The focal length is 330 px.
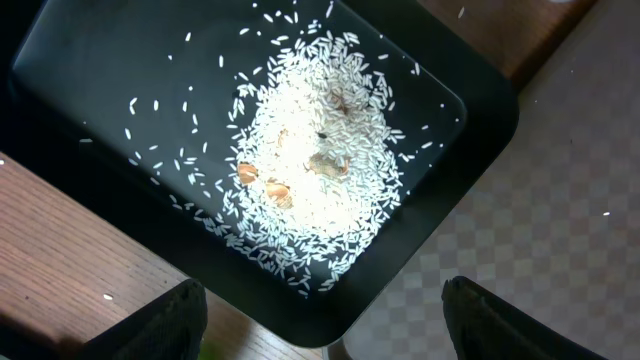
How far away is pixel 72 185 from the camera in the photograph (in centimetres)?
17.6

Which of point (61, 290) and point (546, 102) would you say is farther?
point (61, 290)

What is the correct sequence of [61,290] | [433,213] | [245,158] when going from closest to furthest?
[433,213]
[245,158]
[61,290]

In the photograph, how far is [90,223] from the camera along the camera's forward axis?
22.1cm

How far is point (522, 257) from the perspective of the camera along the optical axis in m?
0.218

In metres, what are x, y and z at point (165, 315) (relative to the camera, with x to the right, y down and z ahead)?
(-0.036, 0.031, 0.073)

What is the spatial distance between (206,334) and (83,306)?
0.091m

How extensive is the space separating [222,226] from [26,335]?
0.173 meters

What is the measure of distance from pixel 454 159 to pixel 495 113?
0.114 feet

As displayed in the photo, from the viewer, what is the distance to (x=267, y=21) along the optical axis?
0.191 meters

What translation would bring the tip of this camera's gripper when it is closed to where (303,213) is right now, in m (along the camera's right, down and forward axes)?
(-0.011, -0.013, 0.115)

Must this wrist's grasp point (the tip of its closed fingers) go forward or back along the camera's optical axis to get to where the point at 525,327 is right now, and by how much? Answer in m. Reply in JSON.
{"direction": "back", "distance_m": 0.032}

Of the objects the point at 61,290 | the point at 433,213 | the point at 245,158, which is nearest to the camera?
the point at 433,213

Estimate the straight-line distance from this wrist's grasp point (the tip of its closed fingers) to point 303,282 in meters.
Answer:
0.134

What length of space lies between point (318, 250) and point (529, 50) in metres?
0.181

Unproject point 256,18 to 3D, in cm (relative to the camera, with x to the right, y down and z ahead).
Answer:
(-3.9, -9.6, 19.1)

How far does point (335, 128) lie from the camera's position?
19.2cm

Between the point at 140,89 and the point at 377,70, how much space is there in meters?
0.147

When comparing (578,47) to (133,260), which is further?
(133,260)

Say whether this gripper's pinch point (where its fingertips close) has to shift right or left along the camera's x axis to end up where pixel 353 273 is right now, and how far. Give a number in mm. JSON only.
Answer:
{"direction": "right", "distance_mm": 22}

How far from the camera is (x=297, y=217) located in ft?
0.694

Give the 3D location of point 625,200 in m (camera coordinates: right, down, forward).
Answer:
(0.198, 0.013, 0.210)

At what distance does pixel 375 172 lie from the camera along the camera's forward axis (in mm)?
206

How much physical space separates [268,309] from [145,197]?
0.107m

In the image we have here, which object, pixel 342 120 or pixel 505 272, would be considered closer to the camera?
pixel 342 120

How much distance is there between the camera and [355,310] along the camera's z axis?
192mm

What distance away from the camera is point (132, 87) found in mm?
200
